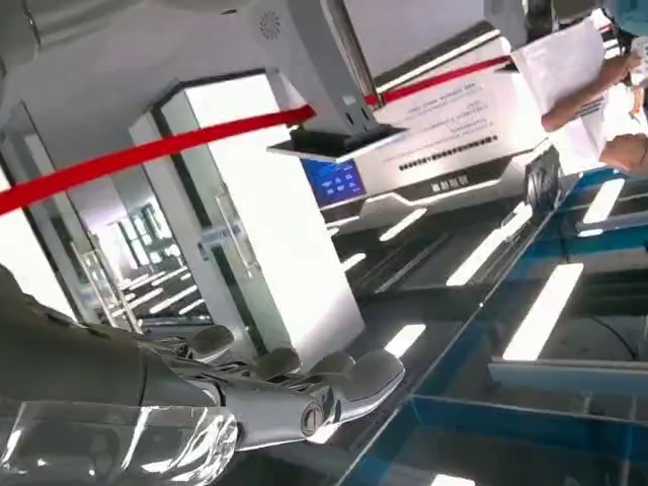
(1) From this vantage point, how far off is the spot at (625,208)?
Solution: It's 4257 mm away.
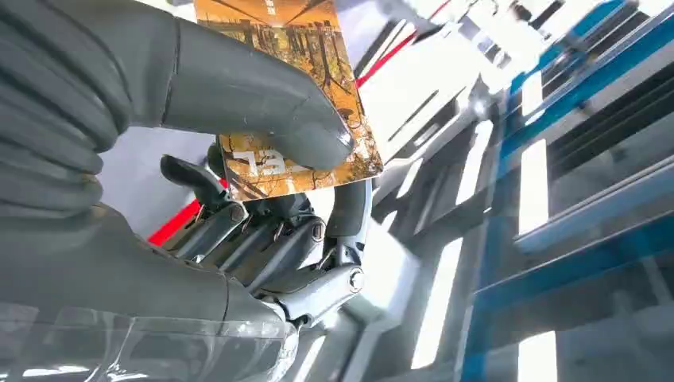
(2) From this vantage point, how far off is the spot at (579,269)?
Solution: It's 2078 mm away.
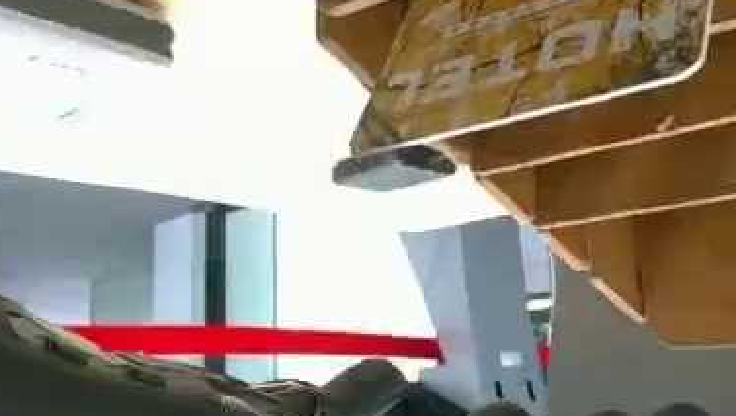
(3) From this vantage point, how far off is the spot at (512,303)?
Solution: It's 1704 mm away.
